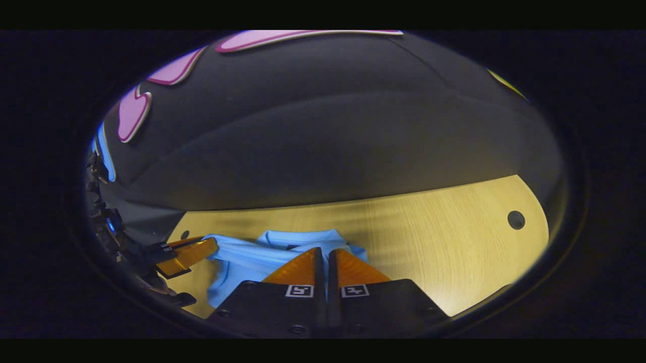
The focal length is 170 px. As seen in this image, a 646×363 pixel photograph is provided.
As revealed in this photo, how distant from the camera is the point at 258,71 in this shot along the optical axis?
0.318 feet

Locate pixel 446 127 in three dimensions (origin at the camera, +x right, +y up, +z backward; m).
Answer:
(0.152, 0.081, -0.145)

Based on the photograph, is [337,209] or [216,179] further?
[337,209]

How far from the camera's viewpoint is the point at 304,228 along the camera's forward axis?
296 millimetres

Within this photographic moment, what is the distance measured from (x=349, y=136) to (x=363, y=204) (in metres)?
0.166

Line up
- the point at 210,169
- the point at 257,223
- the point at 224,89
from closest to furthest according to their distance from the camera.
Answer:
the point at 224,89 < the point at 210,169 < the point at 257,223

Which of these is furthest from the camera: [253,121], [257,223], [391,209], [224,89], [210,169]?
[257,223]

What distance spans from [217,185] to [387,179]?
28.4cm

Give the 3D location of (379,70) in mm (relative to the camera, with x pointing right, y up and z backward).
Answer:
(49, 114, -100)

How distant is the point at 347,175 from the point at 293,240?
0.505 feet

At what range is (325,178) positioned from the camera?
0.230 metres

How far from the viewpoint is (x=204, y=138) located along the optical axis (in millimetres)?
150

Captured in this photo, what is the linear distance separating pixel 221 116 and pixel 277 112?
0.063 meters

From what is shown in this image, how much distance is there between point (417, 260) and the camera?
178 millimetres

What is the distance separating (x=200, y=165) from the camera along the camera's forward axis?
7.45 inches

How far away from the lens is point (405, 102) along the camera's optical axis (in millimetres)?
126

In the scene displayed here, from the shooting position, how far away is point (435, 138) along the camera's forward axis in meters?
0.162

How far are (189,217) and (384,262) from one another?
0.617 metres

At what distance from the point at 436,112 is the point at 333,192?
0.205 metres

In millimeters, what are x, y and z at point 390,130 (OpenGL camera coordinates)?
(74, 69, -158)

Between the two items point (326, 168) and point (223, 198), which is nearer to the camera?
point (326, 168)

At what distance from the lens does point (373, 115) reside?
5.62 inches

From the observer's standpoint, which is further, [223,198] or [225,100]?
[223,198]
